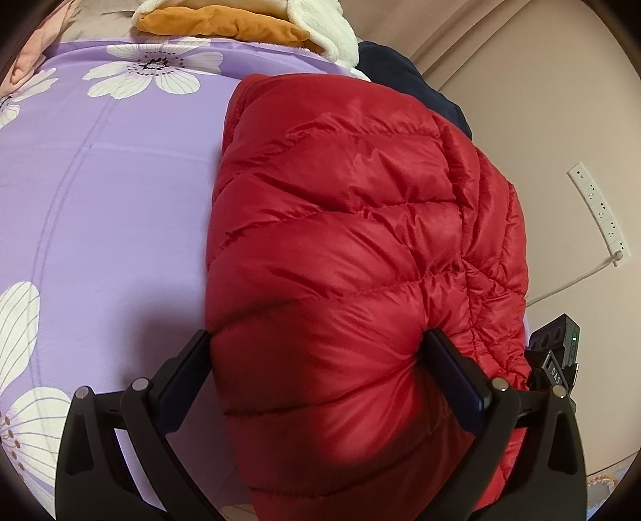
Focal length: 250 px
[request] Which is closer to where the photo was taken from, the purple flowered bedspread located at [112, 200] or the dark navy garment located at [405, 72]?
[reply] Should be the purple flowered bedspread.
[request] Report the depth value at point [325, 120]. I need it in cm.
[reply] Estimated at 9.2 cm.
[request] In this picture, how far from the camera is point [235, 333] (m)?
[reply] The depth is 0.087 m.
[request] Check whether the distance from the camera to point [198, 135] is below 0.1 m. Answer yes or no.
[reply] No.
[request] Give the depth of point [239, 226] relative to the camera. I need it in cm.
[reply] It's roughly 9.2 cm from the lens.
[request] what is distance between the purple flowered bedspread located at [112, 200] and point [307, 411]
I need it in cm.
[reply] Looks like 17.4 cm.
